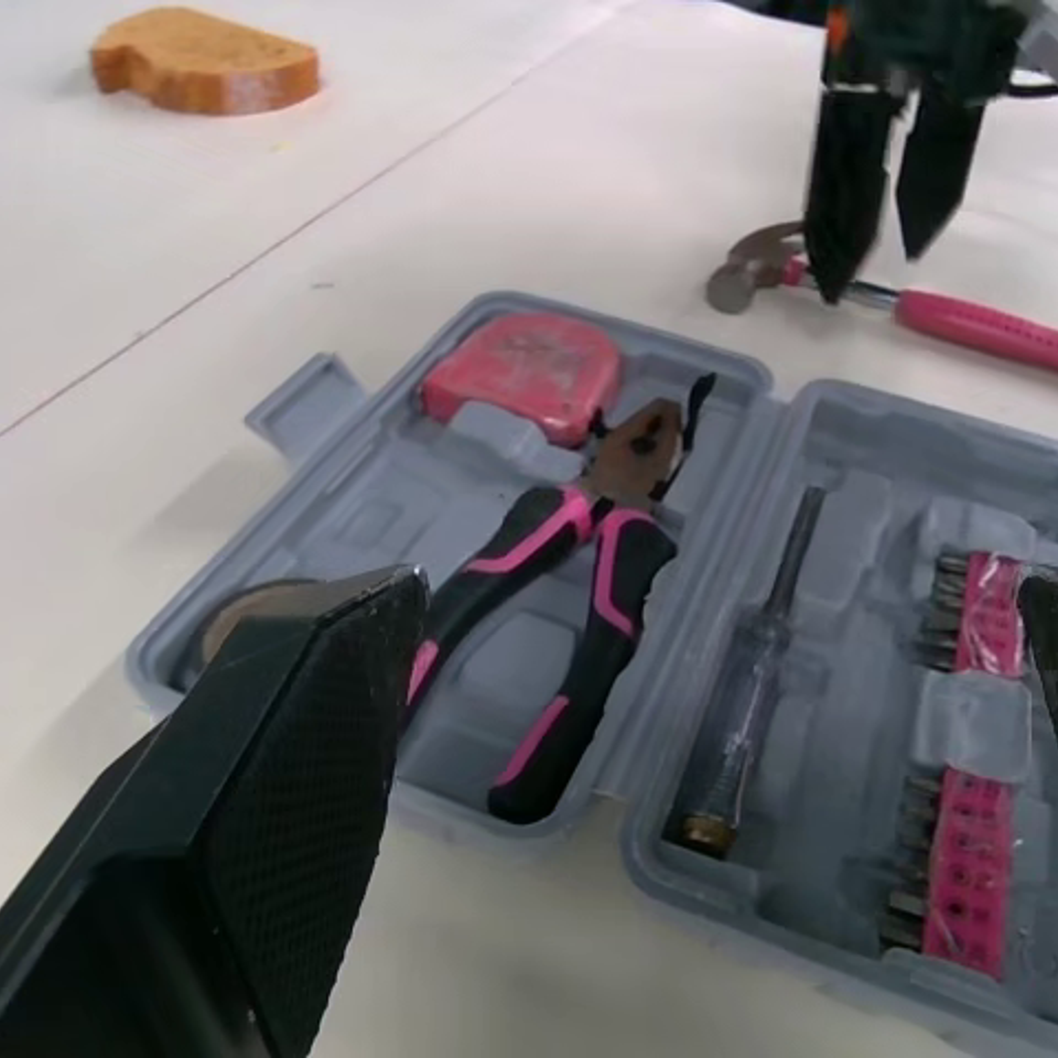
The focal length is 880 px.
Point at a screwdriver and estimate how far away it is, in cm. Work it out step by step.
Location: (748, 688)
Opposite edges: (724, 661), (779, 675)
Size in pixels = √((779 - 724)² + (675 - 661)²) = 57 px
True size ≈ 1.5 cm
Depth = focal length × true size / size in pixels = 880 × 1.5 / 57 = 23.2 cm
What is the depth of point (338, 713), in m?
0.074
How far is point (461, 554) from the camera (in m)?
0.251
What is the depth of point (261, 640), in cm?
7.3
